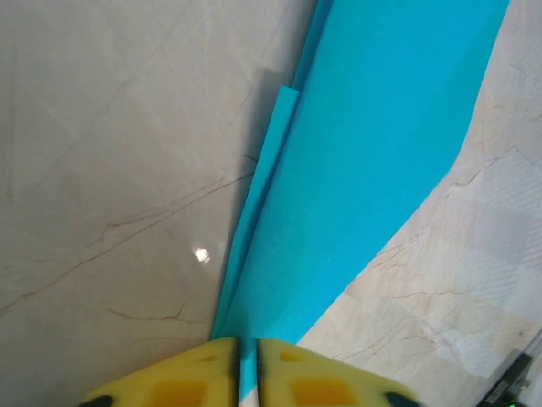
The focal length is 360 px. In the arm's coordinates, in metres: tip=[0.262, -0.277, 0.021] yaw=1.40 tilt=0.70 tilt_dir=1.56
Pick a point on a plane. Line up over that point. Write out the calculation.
Plane: at (359, 165)
Spot straight below the gripper: (237, 348)
Offset right in the picture ≈ 0.040 m
Offset up in the picture ≈ 0.044 m
Picture right, in the arm's axes = (cos(yaw), sin(yaw)) = (cos(1.40), sin(1.40)) = (0.170, 0.985)
Picture up, in the arm's axes = (-sin(yaw), cos(yaw)) = (-0.985, 0.170)
Move = offset right * picture right + offset up * picture up = 0.040 * (0.170, 0.985) + 0.044 * (-0.985, 0.170) = (-0.037, 0.047) m
Target = tip + move = (0.262, -0.277) + (-0.037, 0.047) = (0.225, -0.230) m
Length of the move = sqrt((-0.037)^2 + 0.047^2) = 0.060 m
Lined up before the move (within 0.02 m)? 0.060 >= 0.02, so no
